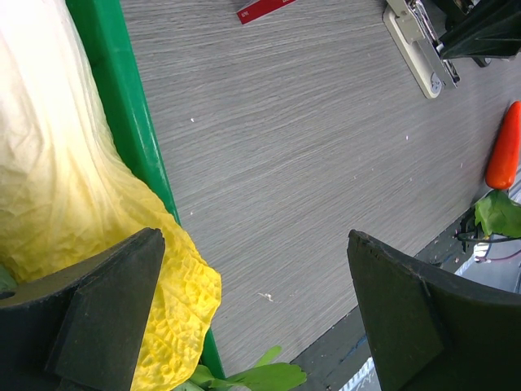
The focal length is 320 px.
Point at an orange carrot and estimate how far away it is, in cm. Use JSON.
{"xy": [501, 169], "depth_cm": 57.9}
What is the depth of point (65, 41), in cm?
13.2
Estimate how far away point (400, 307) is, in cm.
9.5
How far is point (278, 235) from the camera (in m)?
0.317
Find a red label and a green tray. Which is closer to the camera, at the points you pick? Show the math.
Red label: pixel (247, 16), depth ≈ 24.4 cm
Green tray: pixel (98, 18), depth ≈ 14.5 cm
Depths: 14.5 < 24.4
Closer: green tray
